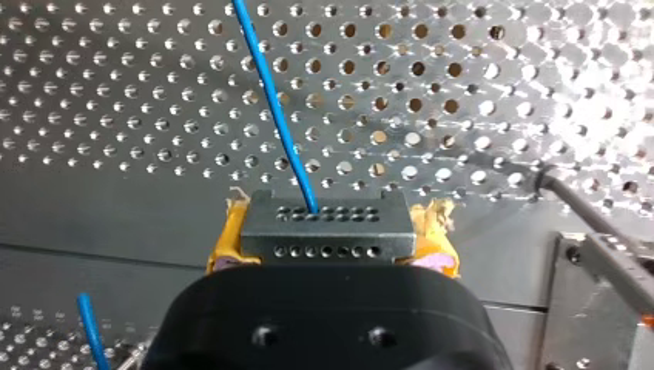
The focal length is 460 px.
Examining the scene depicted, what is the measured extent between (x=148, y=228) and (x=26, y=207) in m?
0.099

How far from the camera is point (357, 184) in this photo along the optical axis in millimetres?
293

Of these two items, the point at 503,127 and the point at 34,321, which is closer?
the point at 503,127

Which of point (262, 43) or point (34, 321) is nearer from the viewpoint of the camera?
point (262, 43)

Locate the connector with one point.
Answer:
(324, 224)

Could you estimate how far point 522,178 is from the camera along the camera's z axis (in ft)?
0.927

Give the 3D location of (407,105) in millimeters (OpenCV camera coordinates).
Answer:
(47, -55, 275)

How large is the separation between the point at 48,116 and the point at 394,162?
9.35 inches

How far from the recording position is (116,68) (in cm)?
30.0

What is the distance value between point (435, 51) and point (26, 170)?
29.3cm

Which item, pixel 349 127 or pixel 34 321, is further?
pixel 34 321

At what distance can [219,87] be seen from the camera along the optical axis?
291mm

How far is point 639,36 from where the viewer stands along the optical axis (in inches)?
9.83

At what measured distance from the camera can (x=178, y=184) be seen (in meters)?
0.313

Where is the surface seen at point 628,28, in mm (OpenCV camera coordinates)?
(161, -91, 250)

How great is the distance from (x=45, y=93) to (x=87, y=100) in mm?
32

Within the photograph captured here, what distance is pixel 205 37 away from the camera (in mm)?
284

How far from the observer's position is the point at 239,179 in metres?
0.303
